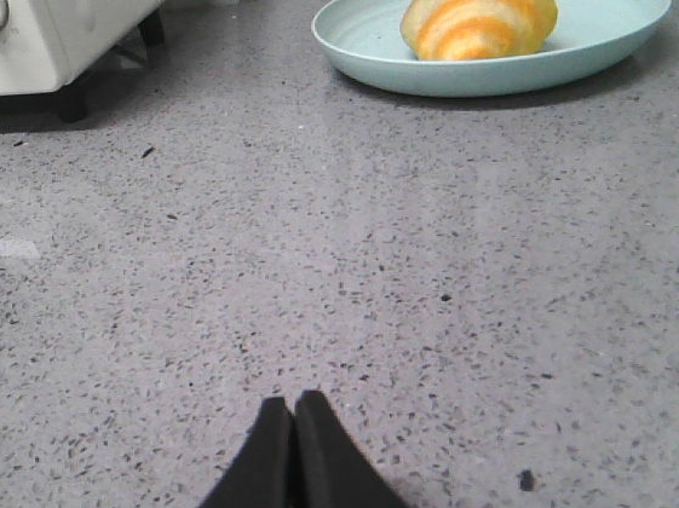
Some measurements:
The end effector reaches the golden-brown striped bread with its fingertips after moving 9.6 cm to the right, 8.4 cm up and 22.9 cm forward.
